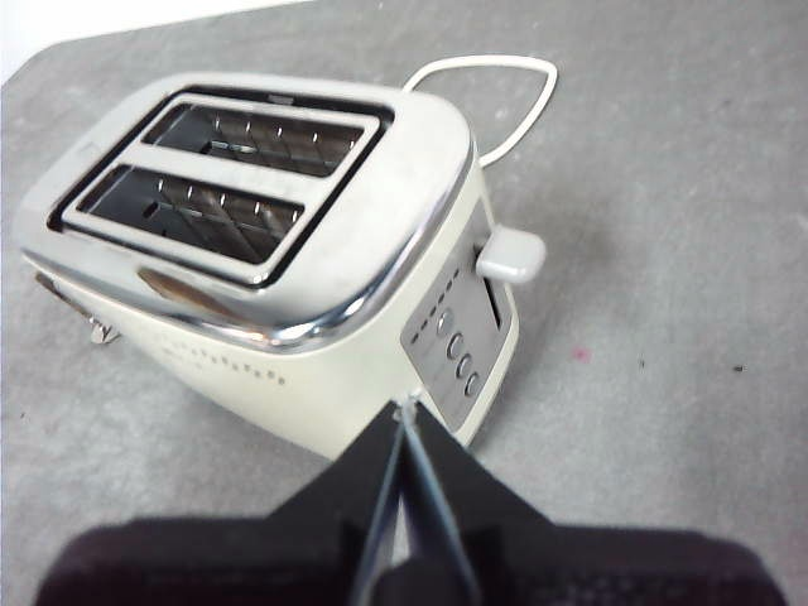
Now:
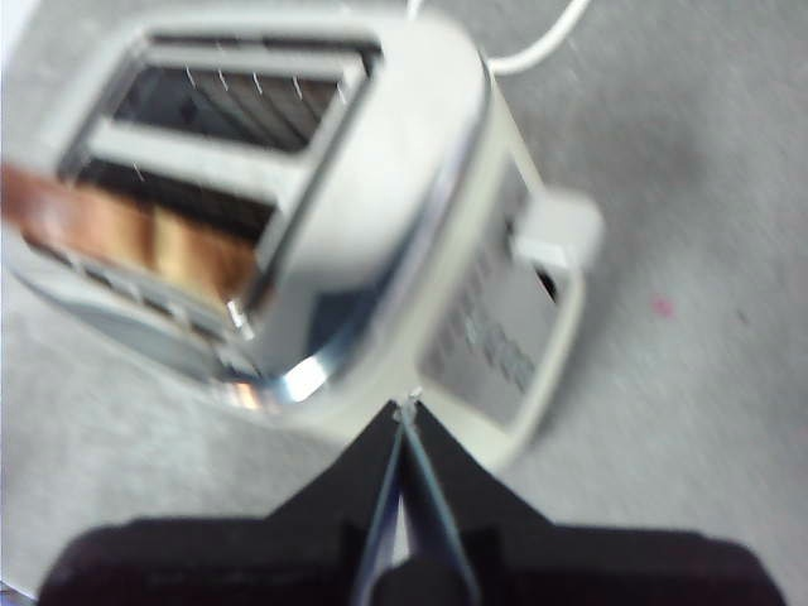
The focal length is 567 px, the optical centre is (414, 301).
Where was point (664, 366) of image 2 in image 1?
[581, 401]
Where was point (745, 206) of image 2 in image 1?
[644, 283]
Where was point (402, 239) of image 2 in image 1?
[400, 238]
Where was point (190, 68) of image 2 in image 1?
[225, 115]
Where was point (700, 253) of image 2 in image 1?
[610, 315]
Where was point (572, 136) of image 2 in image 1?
[514, 222]
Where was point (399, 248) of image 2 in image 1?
[397, 244]
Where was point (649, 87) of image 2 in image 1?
[575, 192]
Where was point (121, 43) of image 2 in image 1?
[162, 91]
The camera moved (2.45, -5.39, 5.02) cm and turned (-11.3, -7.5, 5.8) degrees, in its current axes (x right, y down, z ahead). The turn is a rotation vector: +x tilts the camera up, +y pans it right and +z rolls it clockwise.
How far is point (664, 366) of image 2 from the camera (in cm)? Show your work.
Match in image 1: (581, 401)
Lens distortion: small
Corrected for the turn = (581, 401) rotated by (11.3, 7.5, -5.8) degrees = (667, 268)
Disparity in y = 268 - 366 = -98 px
Pixels from centre = 268 - 301 = -33 px
Depth = (focal length * move down - pixels from centre * move ahead) / disparity = (567 * (-5.39) - (-33) * 5.02) / (-98) = (-3056.13 - (-165.66)) / (-98) = -2890.47 / (-98) = 29.5 cm
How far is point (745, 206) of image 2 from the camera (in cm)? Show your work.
Match in image 1: (644, 283)
Lens distortion: small
Corrected for the turn = (644, 283) rotated by (11.3, 7.5, -5.8) degrees = (736, 134)
Disparity in y = 134 - 206 = -72 px
Pixels from centre = 134 - 301 = -167 px
Depth = (focal length * move down - pixels from centre * move ahead) / disparity = (567 * (-5.39) - (-167) * 5.02) / (-72) = (-3056.13 - (-838.34)) / (-72) = -2217.79 / (-72) = 30.8 cm
